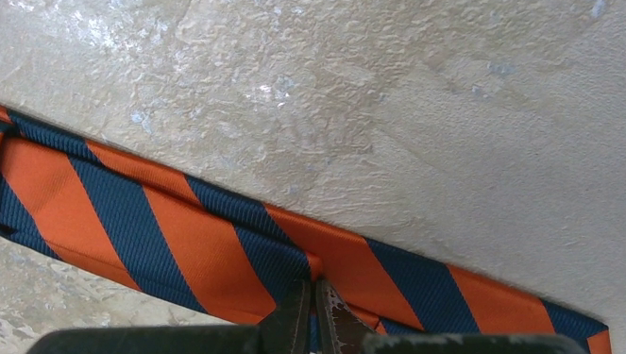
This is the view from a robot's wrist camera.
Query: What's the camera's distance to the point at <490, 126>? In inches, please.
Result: I'd say 4.5 inches.
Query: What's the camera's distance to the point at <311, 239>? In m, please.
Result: The point at <311, 239> sits about 0.141 meters away.
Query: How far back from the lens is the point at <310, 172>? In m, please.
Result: Close to 0.132 meters.
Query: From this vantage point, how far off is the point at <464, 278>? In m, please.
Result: Somewhere near 0.139 meters.
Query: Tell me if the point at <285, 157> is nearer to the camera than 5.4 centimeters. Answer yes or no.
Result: No
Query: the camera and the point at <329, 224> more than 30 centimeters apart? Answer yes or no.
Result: No
